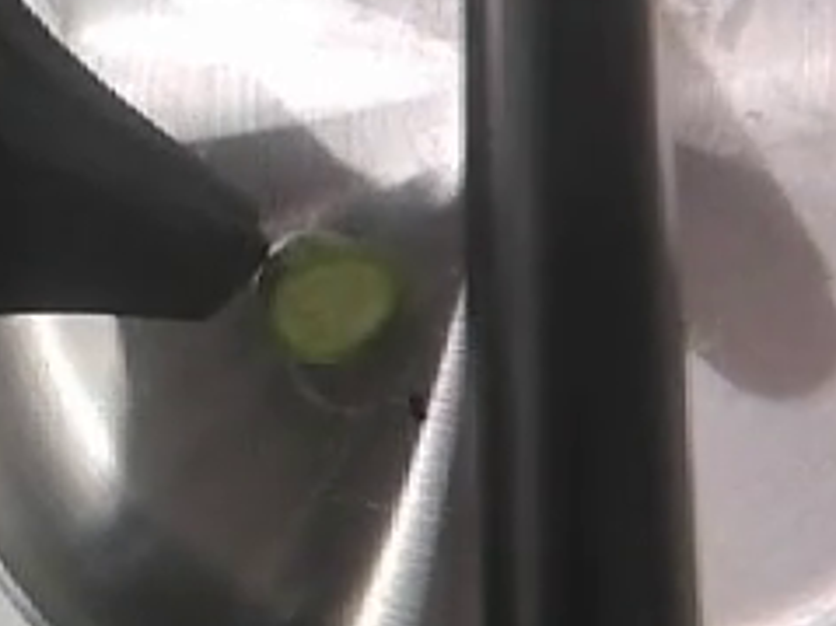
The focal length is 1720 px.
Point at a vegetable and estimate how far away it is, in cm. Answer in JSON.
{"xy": [334, 292], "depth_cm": 30.6}
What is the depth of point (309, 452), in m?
0.314
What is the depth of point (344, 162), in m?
0.316
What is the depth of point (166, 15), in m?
0.332
